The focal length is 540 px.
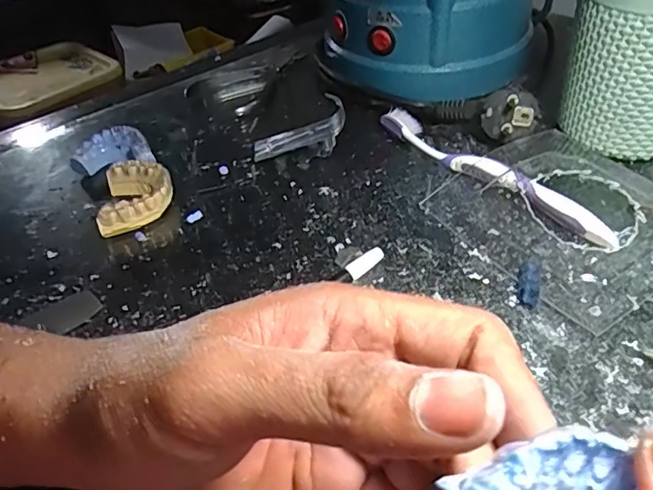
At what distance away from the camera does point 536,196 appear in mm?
318

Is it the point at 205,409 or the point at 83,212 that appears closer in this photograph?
the point at 205,409

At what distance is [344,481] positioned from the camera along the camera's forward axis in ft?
0.542

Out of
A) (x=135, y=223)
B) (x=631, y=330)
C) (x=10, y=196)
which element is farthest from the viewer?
(x=10, y=196)

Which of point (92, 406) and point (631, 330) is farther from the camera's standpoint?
point (631, 330)

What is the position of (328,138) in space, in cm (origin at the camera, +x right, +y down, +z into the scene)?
(0.2, -7.5, 38.0)

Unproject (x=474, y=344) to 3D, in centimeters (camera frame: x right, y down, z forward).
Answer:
(4.1, 2.7, 14.8)

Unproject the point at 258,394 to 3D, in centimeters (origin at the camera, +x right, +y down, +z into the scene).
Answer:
(-1.5, 3.3, 11.7)

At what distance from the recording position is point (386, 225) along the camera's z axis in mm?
324

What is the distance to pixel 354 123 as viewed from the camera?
420 mm

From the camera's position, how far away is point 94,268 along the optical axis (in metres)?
0.314

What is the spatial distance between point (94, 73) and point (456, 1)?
1.777 ft

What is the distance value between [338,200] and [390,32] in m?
0.145

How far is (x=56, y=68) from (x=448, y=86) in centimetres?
60.3

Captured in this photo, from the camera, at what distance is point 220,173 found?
37.3 cm

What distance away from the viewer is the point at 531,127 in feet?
1.180

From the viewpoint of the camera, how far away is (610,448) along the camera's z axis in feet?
0.366

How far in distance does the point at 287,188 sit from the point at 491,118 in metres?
0.146

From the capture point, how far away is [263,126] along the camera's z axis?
1.401 ft

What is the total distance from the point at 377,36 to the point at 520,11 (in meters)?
0.111

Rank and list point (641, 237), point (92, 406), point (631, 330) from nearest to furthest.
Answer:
1. point (92, 406)
2. point (631, 330)
3. point (641, 237)

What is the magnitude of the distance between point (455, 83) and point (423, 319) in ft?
0.992

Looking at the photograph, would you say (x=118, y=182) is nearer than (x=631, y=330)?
No
